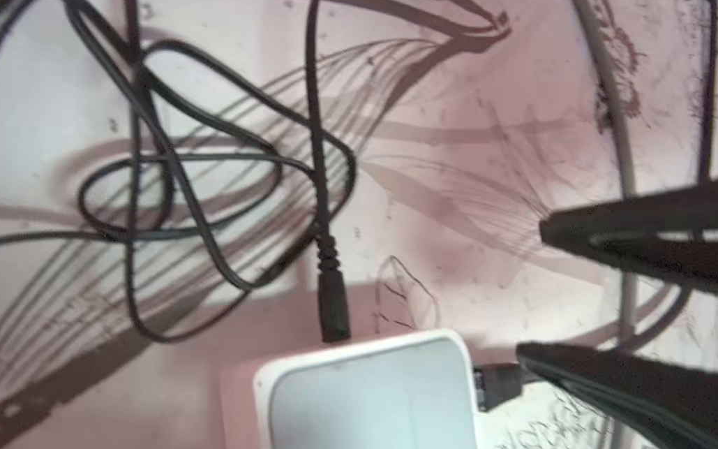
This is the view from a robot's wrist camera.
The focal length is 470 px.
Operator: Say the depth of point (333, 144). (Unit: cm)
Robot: 15.2cm
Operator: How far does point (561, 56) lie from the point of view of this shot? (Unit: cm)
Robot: 25.0cm
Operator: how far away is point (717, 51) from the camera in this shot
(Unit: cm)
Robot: 40.9cm
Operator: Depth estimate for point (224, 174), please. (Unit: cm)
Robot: 12.8cm
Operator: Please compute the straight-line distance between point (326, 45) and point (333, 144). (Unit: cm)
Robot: 3.1cm
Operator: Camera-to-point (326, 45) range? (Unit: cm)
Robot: 15.9cm
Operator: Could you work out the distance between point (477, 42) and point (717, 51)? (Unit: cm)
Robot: 31.8cm
